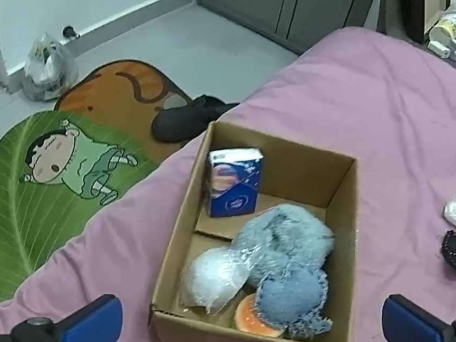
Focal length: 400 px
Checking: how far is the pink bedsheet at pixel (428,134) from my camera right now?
22.2in.
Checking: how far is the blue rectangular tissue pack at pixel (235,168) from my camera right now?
15.0in.
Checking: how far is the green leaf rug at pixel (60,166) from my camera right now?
38.2in.
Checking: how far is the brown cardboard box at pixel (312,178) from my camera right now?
16.4in.
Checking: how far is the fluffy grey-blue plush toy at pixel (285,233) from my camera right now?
14.1in.
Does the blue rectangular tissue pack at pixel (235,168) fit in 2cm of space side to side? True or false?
False.
